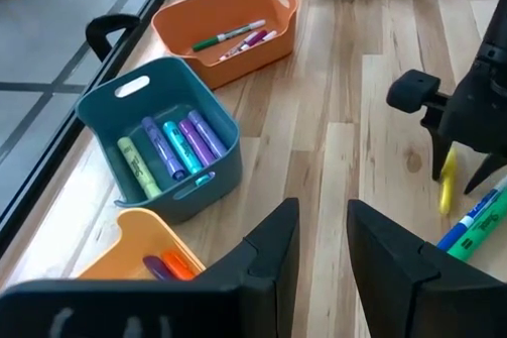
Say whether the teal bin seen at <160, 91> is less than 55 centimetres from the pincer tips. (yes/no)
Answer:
Yes
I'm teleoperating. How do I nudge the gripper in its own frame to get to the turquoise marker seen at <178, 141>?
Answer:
Left by 16.7 centimetres, down by 6.8 centimetres, forward by 30.9 centimetres
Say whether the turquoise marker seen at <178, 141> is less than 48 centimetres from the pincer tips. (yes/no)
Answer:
Yes
